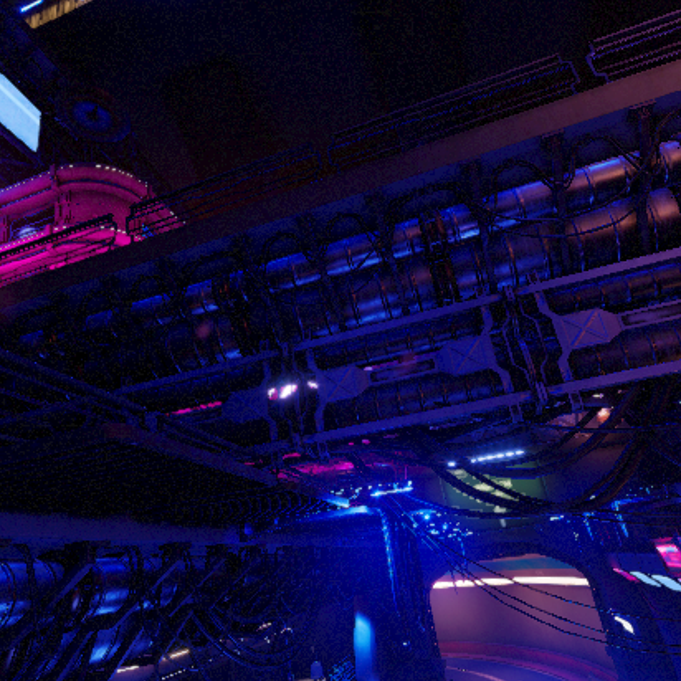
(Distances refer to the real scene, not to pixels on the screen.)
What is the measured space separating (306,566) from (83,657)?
790cm

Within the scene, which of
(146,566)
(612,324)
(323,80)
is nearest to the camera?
(146,566)

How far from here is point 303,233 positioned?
12.1 meters

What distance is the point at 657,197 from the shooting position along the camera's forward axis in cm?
1162

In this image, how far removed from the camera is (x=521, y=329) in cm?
1185

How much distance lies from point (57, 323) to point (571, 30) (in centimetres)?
7453

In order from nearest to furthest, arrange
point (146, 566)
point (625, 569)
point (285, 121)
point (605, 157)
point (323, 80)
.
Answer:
point (146, 566) → point (605, 157) → point (625, 569) → point (323, 80) → point (285, 121)

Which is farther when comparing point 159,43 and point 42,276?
point 159,43

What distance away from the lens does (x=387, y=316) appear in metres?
12.7

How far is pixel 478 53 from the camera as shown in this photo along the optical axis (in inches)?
2677

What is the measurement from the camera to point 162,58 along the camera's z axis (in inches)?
2372

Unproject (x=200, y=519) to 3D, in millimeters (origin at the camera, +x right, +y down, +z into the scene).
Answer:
(-2189, 2783, 8019)

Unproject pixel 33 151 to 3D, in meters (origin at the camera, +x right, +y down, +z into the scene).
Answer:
(-20.91, -12.89, 34.21)

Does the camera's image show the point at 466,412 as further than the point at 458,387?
No

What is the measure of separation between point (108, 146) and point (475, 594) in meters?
66.0

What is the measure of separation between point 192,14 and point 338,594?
61584mm

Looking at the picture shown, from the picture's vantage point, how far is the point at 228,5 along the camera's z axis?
189ft

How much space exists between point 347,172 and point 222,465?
830 centimetres

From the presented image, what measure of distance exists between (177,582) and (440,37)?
63.5 m

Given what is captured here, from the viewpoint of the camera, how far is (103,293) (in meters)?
12.9

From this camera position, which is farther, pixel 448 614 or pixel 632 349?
pixel 448 614

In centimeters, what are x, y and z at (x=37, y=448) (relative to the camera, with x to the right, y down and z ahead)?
(-200, 71, 329)

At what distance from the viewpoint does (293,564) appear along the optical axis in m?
14.8
